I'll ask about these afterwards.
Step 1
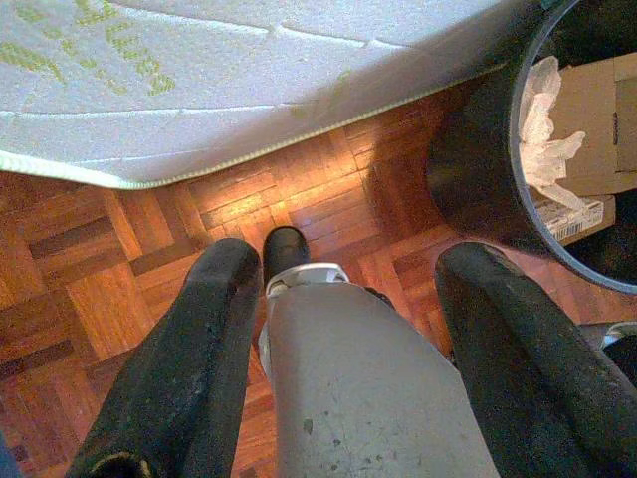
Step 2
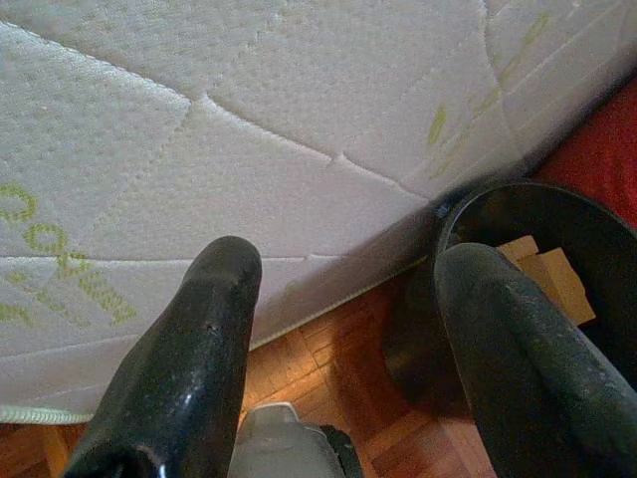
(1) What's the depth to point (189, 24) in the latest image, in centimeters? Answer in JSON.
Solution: {"estimate_cm": 13}
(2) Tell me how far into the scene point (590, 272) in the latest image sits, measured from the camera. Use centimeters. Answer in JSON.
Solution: {"estimate_cm": 50}
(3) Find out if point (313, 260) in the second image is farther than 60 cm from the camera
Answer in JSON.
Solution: {"estimate": false}
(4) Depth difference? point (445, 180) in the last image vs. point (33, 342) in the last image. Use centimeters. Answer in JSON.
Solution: {"estimate_cm": 13}
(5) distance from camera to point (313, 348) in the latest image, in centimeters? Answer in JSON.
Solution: {"estimate_cm": 62}
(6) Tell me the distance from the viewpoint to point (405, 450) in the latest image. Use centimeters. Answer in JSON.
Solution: {"estimate_cm": 58}
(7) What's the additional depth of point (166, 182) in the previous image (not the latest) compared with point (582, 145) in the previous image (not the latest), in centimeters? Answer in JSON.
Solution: {"estimate_cm": 8}
